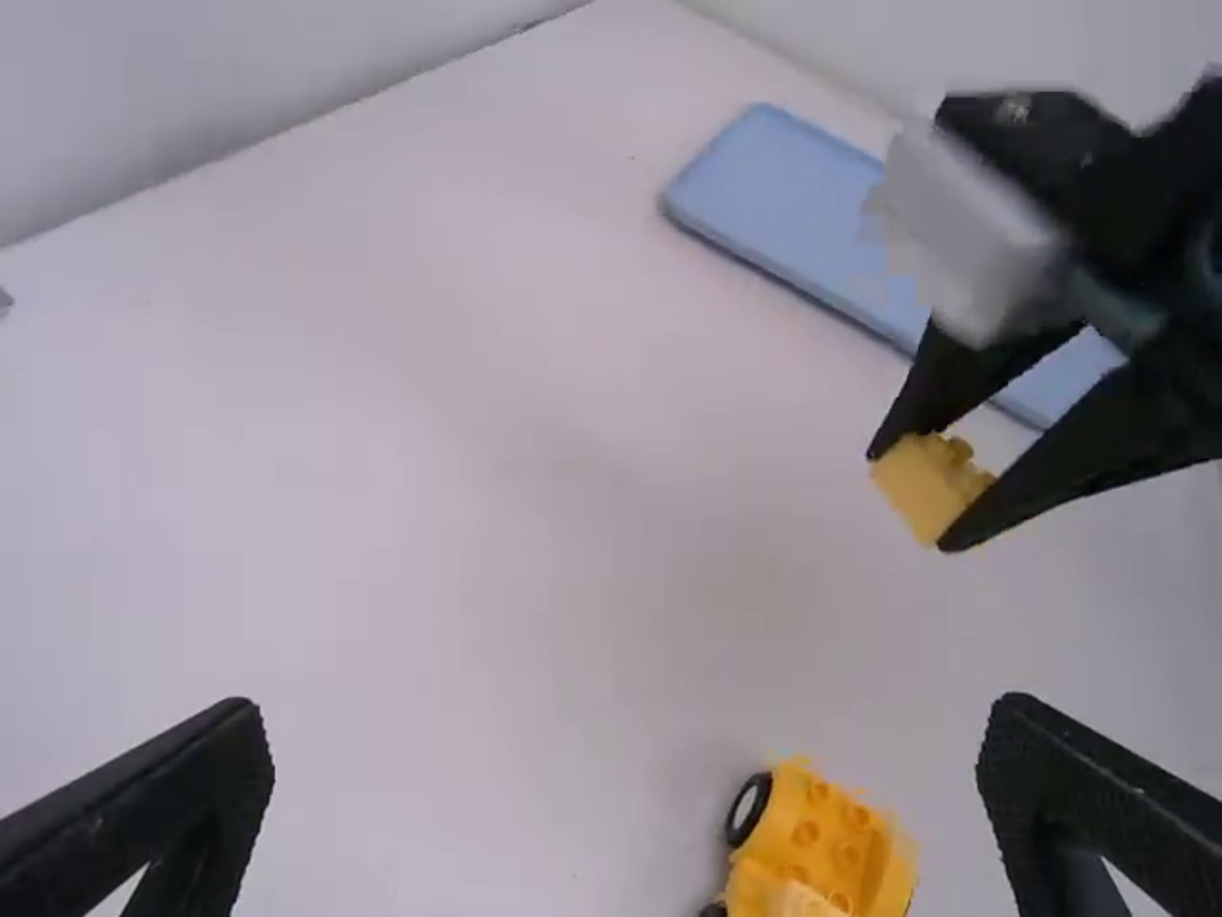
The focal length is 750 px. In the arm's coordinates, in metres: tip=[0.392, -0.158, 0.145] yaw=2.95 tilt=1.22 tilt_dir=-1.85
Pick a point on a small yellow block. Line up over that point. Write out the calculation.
Small yellow block: at (925, 486)
Spot straight below the gripper: below the picture
Gap right in the picture: about 0.110 m
Gap up in the picture: about 0.115 m
Picture right, in the arm's axes = (cos(yaw), sin(yaw)) = (cos(2.95), sin(2.95)) = (-0.982, 0.190)
Picture up, in the arm's axes = (-sin(yaw), cos(yaw)) = (-0.190, -0.982)
Move = gap right * picture right + gap up * picture up = 0.110 * (-0.982, 0.190) + 0.115 * (-0.190, -0.982) = (-0.130, -0.092) m
Goal = tip + move = (0.392, -0.158) + (-0.130, -0.092) = (0.262, -0.250) m
Distance to move = sqrt((-0.130)^2 + (-0.092)^2) = 0.159 m
Lined up already (within 0.02 m)? 0.159 >= 0.02, so no
